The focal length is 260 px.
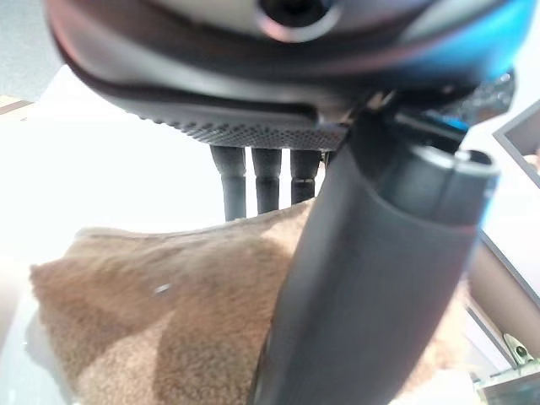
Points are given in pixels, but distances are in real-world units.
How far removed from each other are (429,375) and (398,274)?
11.2 cm

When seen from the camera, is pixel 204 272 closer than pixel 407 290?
No

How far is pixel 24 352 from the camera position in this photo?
11.3 cm

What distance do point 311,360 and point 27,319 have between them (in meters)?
0.139

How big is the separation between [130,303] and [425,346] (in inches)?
4.26

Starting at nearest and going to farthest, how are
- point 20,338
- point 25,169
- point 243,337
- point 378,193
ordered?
point 378,193, point 243,337, point 20,338, point 25,169

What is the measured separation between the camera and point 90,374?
0.094 meters

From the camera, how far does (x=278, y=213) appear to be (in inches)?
4.90

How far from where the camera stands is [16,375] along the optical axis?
0.109 m

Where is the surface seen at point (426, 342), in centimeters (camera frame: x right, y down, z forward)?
(3.5, 3.1, 6.1)

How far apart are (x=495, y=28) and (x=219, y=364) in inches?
4.46

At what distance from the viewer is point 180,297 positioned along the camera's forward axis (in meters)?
0.106

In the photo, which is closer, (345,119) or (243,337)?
(345,119)

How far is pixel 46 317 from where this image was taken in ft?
0.332

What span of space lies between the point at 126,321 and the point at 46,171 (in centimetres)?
12.7

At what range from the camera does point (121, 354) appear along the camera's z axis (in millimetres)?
95

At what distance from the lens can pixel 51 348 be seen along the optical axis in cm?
9.9

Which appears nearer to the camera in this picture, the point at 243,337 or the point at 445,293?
the point at 445,293

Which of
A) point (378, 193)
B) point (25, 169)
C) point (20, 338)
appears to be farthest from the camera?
point (25, 169)

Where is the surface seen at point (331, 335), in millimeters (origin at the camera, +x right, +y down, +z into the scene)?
(12, 30, 64)

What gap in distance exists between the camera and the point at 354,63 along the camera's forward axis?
50mm

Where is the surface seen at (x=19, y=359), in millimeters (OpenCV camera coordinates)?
(-117, 66, 112)

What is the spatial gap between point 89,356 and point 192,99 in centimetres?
10.1
